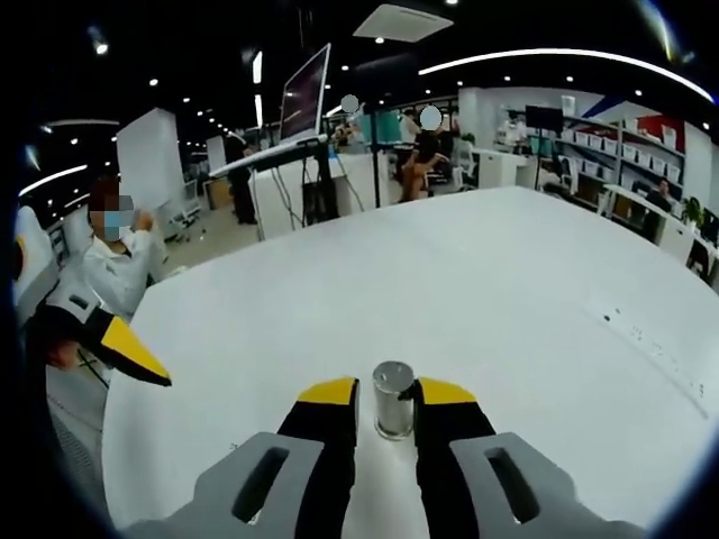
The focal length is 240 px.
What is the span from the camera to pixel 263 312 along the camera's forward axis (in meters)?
0.245

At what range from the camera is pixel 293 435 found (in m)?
0.061

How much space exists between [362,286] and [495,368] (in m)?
0.170

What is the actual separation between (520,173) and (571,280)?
3688mm

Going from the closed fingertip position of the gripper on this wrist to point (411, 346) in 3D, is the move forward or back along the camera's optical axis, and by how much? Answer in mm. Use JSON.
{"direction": "forward", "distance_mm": 69}

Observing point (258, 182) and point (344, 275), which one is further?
point (258, 182)

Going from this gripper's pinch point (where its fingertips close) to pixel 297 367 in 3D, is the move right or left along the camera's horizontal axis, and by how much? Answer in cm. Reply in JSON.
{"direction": "left", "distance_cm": 6.9}

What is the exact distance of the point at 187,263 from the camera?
209.2 cm

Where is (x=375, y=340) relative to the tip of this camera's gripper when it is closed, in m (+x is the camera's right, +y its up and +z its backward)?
(-0.003, 0.003, -0.078)

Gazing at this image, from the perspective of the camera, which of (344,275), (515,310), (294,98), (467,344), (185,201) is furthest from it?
(185,201)

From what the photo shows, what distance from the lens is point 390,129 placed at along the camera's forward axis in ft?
4.826

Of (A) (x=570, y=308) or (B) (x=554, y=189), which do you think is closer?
(A) (x=570, y=308)

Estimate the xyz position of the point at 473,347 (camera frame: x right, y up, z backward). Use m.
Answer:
(0.085, -0.063, -0.185)

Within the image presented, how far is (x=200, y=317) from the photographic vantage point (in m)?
0.240

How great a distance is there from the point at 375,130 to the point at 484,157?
2171 millimetres

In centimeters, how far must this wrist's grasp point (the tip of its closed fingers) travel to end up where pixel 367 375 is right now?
5.1

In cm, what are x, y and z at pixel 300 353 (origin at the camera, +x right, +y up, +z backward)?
(-6.5, -7.0, -19.5)

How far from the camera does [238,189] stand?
110.78 inches

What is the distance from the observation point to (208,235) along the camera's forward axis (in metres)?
2.835

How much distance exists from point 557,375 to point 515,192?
2.307 ft

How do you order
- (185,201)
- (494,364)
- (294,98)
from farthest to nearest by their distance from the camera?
1. (185,201)
2. (294,98)
3. (494,364)

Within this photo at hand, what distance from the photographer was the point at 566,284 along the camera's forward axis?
9.45 inches

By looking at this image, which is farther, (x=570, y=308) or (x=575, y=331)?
(x=570, y=308)

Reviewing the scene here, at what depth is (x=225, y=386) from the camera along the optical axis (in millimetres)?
160

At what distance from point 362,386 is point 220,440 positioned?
4.81 inches

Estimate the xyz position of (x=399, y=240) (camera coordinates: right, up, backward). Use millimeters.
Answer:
(39, 53, -375)

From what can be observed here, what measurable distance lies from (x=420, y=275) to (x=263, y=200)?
180.8 cm
